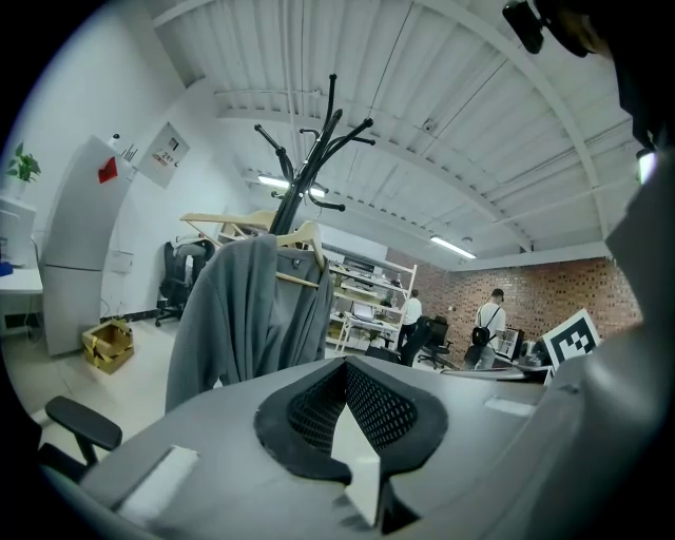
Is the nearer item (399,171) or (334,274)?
(399,171)

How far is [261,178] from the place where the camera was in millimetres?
2221

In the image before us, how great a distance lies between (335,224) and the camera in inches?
135.13

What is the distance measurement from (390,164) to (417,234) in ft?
5.834

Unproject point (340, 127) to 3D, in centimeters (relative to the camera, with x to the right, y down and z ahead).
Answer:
(-0.3, -163.0, 143.0)

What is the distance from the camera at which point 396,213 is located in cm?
297.3

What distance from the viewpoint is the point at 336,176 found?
7.897 feet

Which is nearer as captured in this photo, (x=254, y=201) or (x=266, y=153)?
(x=266, y=153)

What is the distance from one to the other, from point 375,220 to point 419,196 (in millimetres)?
1207

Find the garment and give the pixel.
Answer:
(247,312)

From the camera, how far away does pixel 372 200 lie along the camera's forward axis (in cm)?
282.0

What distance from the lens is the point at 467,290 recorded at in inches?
129.63

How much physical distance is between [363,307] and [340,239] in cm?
183.7

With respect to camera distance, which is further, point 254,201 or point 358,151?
point 254,201

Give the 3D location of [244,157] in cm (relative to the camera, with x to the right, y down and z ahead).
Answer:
(-178.0, -211.4, 231.4)

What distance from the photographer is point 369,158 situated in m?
1.840

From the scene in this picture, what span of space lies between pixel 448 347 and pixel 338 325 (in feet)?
9.556

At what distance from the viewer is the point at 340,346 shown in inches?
103.75
